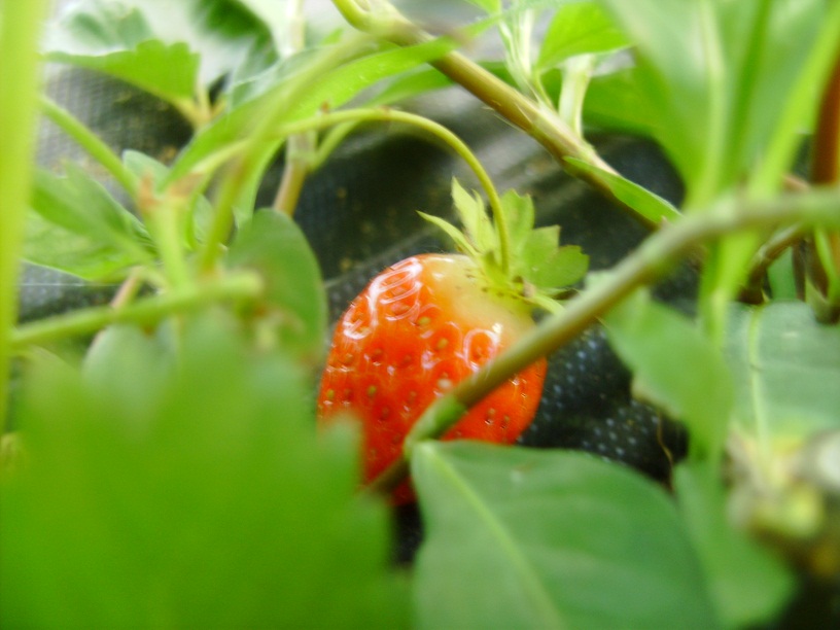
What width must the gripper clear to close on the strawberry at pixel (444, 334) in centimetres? Around 2.9 cm.
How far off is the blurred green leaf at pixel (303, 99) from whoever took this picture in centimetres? Around 13.1 cm.
